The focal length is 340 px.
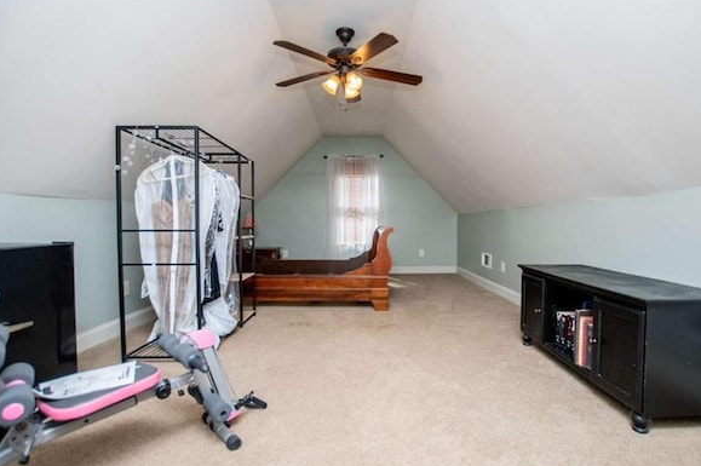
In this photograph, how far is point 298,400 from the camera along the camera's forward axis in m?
1.73

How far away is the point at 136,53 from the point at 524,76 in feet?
7.37

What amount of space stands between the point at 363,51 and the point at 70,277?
206cm

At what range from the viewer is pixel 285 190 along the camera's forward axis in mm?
5882

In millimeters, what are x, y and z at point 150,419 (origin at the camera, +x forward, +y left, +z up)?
(1583, 907, -851)

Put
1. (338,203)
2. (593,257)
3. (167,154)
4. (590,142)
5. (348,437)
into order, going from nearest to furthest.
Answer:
(348,437) < (590,142) < (593,257) < (167,154) < (338,203)

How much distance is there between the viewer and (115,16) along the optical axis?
1.66m

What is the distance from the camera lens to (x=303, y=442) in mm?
1402

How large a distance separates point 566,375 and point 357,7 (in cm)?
269

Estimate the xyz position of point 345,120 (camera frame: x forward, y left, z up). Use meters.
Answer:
(4.87, 0.06, 1.61)

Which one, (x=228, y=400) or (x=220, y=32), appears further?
(x=220, y=32)

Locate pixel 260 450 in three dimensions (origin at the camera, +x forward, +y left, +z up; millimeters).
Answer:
(1356, 352, -864)

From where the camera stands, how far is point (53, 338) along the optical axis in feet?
5.25

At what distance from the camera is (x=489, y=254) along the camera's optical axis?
4422 mm

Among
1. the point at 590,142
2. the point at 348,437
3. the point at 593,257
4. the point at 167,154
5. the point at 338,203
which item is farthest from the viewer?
the point at 338,203

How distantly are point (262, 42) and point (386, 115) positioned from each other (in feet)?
7.66

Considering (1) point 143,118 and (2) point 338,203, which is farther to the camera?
(2) point 338,203

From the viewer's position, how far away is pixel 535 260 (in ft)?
10.9

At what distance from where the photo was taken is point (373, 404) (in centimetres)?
167

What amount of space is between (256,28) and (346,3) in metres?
0.67

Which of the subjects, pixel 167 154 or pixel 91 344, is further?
pixel 167 154

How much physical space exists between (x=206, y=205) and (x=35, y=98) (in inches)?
37.7

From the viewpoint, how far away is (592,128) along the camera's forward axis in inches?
77.6
